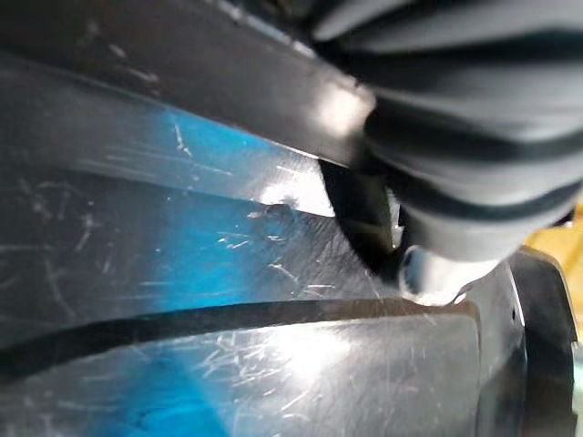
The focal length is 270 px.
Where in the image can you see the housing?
(229, 274)

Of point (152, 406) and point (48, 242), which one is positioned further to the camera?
point (152, 406)

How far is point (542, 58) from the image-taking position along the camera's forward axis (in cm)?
5.2

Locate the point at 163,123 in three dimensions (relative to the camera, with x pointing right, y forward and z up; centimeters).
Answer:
(-3.3, 6.7, 2.5)

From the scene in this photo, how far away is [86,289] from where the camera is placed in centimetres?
7.1

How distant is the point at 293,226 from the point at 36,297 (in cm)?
6.9

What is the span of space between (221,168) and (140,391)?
8.9cm

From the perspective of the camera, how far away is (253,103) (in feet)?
0.226

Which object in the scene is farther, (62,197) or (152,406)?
(152,406)

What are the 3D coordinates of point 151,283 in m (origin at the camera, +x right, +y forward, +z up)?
(-0.042, 0.079, -0.016)

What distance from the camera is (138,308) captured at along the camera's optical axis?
7.7 cm

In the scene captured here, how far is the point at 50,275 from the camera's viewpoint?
0.223ft

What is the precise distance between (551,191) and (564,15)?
37 mm

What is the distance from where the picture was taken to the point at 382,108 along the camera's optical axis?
0.067 m

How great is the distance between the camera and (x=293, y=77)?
63 mm

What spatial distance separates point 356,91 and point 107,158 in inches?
2.32

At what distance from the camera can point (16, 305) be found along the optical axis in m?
0.074

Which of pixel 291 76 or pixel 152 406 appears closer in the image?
pixel 291 76
